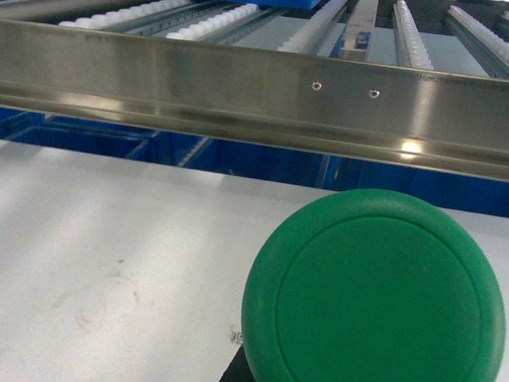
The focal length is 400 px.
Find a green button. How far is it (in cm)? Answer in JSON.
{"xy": [374, 321], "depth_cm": 6.1}
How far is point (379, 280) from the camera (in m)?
0.062
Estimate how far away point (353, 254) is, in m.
0.062
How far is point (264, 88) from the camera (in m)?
0.402
